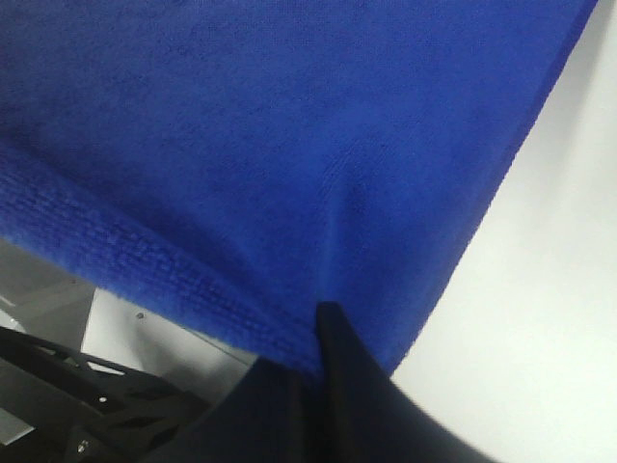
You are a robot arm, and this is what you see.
- Quick one: the surface at (594, 32) nearer the lens than the surface at (468, 357)?
- Yep.
- For my depth test, please say which of the surface at (335, 312) and the surface at (572, 244) is the farther object.
- The surface at (572, 244).
- How far is the surface at (594, 32) to the surface at (603, 349)?
- 7.4 in.
- Tell me the distance from the viewpoint to the surface at (598, 401).
- 11.9 in.
- Does the surface at (178, 382) lie farther from the camera than the surface at (603, 349)?
- Yep.
